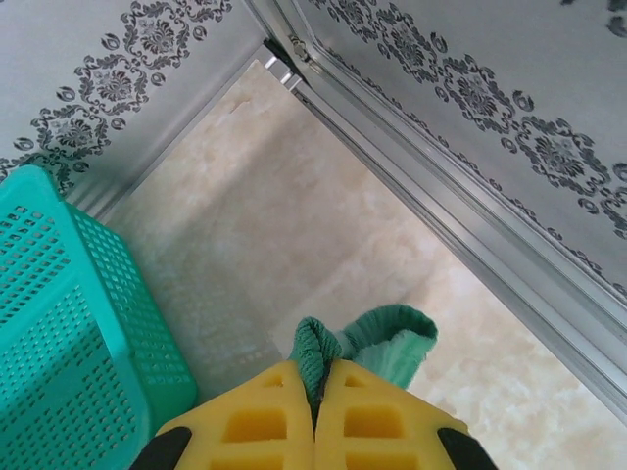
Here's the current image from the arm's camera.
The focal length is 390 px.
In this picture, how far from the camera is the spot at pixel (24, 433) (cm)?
39.8 centimeters.

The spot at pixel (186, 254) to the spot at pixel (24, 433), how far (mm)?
260 millimeters.

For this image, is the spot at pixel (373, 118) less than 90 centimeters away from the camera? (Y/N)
Y.

